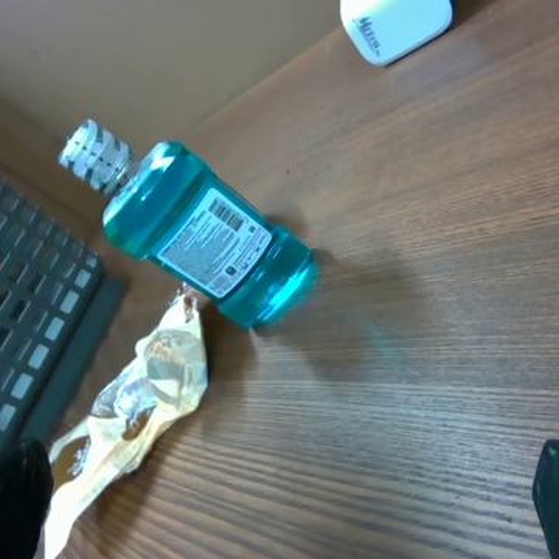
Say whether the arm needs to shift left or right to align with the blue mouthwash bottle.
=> Left.
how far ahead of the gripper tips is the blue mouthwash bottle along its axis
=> 9.1in from the fingertips.
